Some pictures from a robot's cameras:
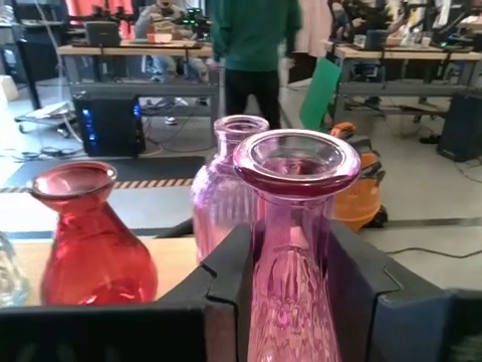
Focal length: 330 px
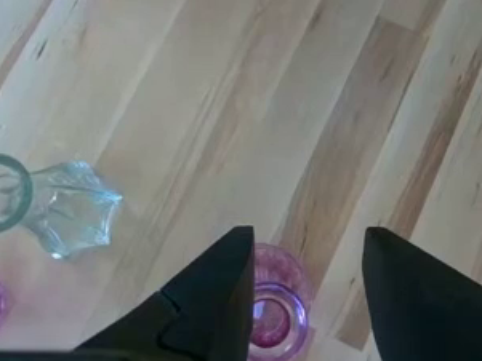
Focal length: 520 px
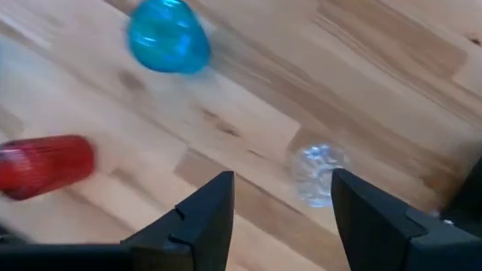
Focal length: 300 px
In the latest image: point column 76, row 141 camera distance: 36.2 centimetres
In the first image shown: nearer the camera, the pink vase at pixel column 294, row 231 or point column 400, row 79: the pink vase at pixel column 294, row 231
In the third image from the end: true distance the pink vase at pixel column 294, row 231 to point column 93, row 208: 12.9 centimetres
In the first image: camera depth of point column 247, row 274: 7.8 centimetres
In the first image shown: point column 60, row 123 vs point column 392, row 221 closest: point column 392, row 221
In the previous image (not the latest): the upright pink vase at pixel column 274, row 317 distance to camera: 21.4 centimetres
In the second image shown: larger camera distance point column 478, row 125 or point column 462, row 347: point column 478, row 125
